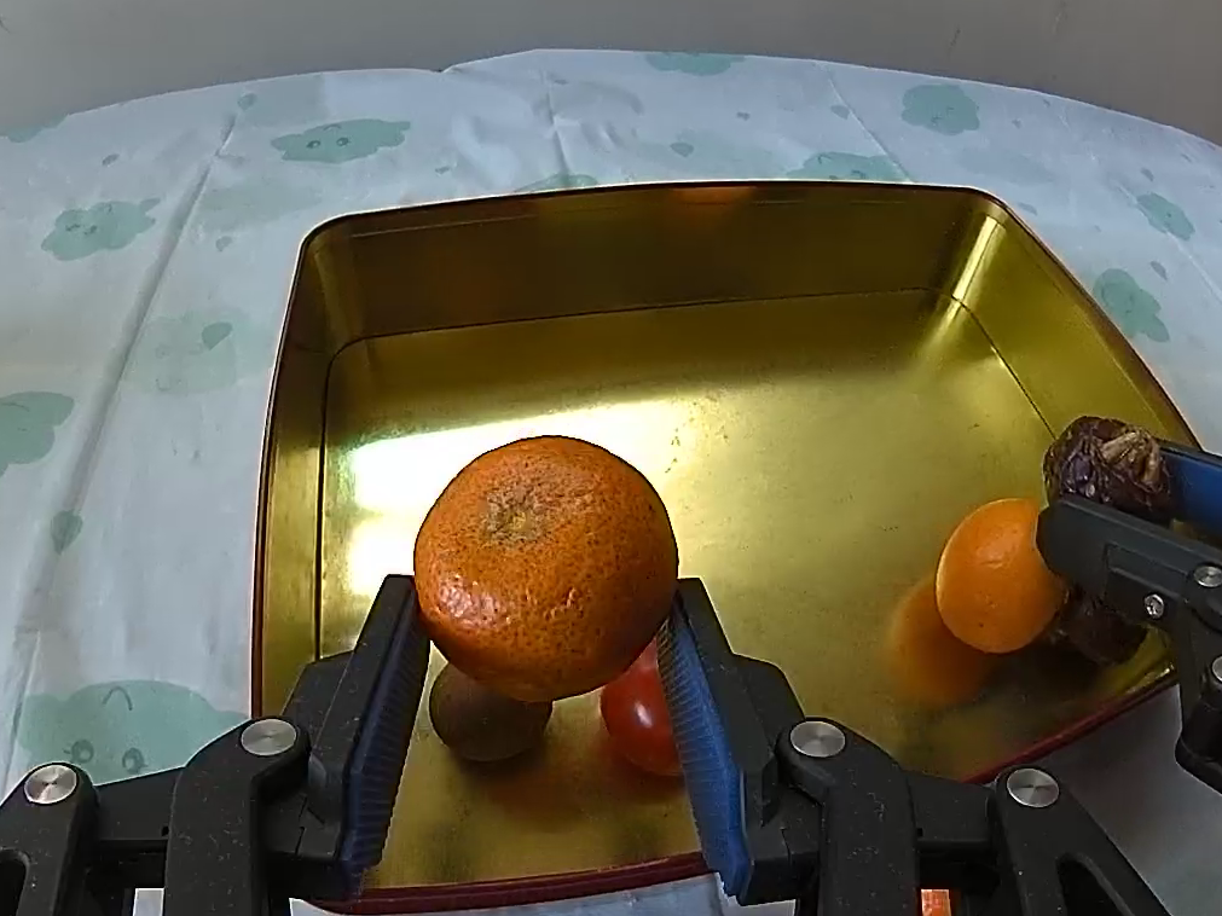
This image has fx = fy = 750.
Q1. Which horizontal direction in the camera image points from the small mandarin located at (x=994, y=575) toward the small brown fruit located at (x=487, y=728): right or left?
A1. left

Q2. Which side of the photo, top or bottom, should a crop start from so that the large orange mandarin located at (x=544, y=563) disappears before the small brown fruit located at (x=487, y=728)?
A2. top

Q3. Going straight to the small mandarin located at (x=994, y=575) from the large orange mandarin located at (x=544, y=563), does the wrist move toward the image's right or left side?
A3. right

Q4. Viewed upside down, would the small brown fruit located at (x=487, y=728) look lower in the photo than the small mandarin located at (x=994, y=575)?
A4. no

